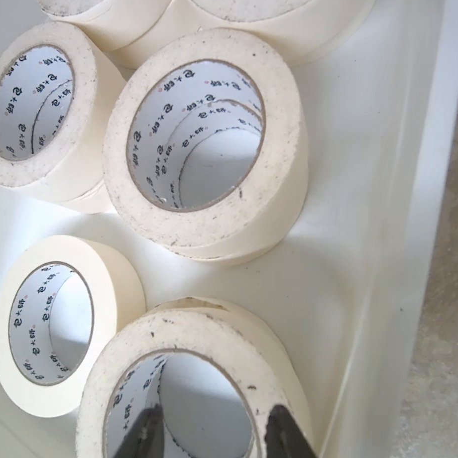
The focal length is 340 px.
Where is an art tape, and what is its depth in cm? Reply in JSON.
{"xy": [55, 82], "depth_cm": 27.2}
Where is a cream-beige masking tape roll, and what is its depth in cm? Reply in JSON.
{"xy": [71, 290], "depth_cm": 28.1}
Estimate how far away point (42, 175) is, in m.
0.215
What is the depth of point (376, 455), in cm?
11.1
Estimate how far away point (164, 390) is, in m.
0.233
